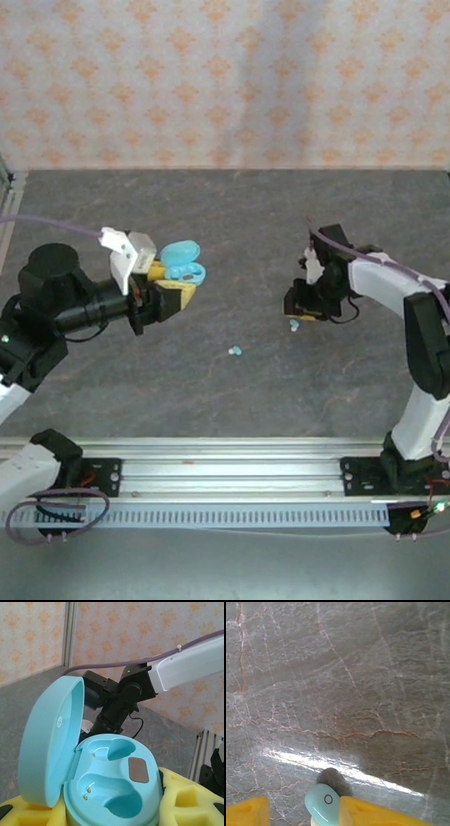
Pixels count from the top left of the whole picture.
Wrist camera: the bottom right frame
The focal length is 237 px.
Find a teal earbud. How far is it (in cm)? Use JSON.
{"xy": [323, 805], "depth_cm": 10.9}
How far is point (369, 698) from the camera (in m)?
0.10
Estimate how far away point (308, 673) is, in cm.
10.2
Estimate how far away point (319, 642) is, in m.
0.10
